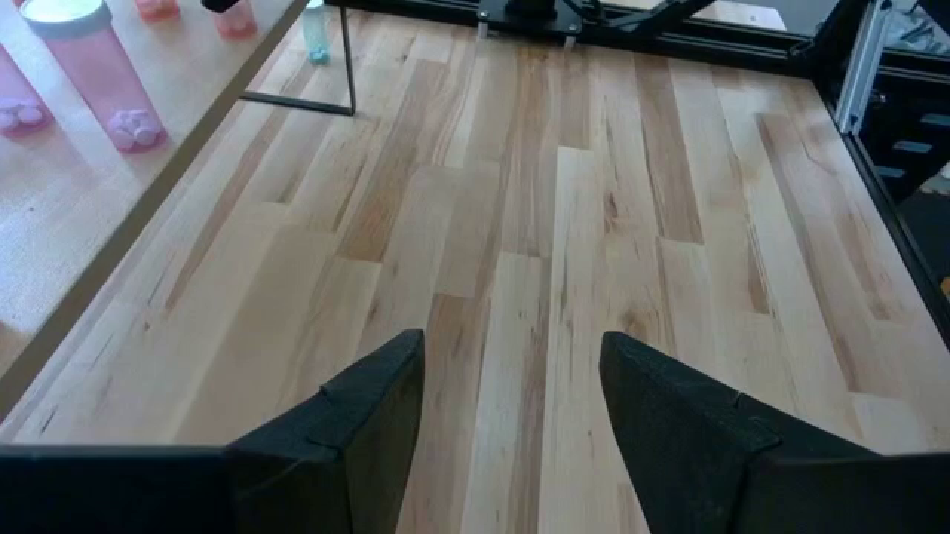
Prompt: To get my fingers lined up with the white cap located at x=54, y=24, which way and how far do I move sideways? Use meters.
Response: From here, 0.165 meters to the left.

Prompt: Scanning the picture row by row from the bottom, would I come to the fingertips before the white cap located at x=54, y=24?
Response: Yes.

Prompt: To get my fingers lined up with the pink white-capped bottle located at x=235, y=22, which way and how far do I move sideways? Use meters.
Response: From here, 0.158 meters to the left.

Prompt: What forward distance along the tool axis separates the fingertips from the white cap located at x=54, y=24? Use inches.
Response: The white cap located at x=54, y=24 is 3.8 inches ahead.

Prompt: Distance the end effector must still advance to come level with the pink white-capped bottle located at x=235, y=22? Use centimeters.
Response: The pink white-capped bottle located at x=235, y=22: 22.5 centimeters.

